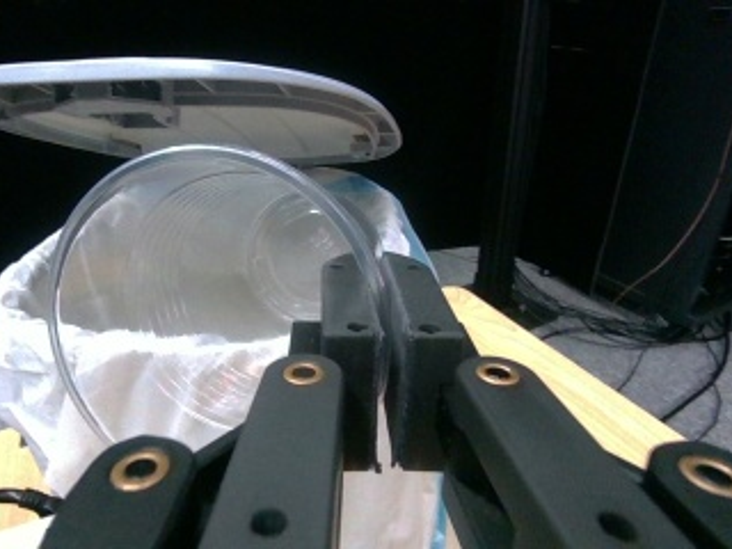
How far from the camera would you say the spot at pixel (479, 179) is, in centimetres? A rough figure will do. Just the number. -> 166
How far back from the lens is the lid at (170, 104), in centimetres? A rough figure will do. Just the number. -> 17
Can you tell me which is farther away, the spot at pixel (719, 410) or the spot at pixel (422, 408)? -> spot at pixel (719, 410)
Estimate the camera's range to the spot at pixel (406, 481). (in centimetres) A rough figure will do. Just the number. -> 24
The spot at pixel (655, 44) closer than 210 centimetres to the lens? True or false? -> True.
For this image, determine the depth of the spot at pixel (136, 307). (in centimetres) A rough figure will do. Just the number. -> 17
